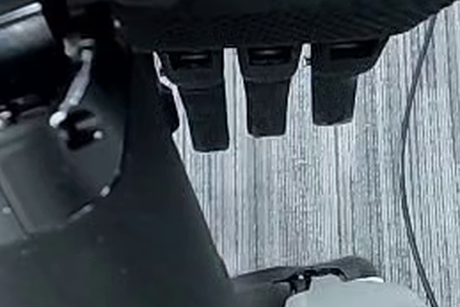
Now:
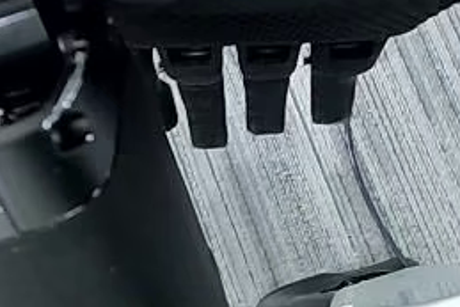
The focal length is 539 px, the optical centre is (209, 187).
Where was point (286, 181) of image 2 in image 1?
[299, 170]
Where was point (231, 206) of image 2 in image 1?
[240, 175]
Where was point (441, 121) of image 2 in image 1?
out of view
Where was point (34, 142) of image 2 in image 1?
on the gripper
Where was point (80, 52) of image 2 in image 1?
on the gripper
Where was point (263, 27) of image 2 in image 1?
on the gripper
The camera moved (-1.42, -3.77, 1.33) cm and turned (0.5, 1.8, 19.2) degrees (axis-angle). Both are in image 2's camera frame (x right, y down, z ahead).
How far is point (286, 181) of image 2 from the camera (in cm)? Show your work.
Same point in image 1: (299, 170)
Lens distortion: small
Corrected for the turn = (299, 170) rotated by (-0.5, -1.8, -19.2) degrees = (272, 149)
Disparity in y = 149 - 181 = -32 px
Pixels from centre = 149 - 187 = -38 px
Depth = (focal length × move down - pixels from centre × move ahead) / disparity = (539 × (-3.77) - (-38) × 1.33) / (-32) = (-2032.03 - (-50.54)) / (-32) = -1981.49 / (-32) = 61.9 cm
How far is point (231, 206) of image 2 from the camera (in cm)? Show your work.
Same point in image 1: (240, 175)
Lens distortion: small
Corrected for the turn = (240, 175) rotated by (-0.5, -1.8, -19.2) degrees = (218, 173)
Disparity in y = 173 - 206 = -33 px
Pixels from centre = 173 - 187 = -14 px
Depth = (focal length × move down - pixels from centre × move ahead) / disparity = (539 × (-3.77) - (-14) × 1.33) / (-33) = (-2032.03 - (-18.62)) / (-33) = -2013.41 / (-33) = 61.0 cm
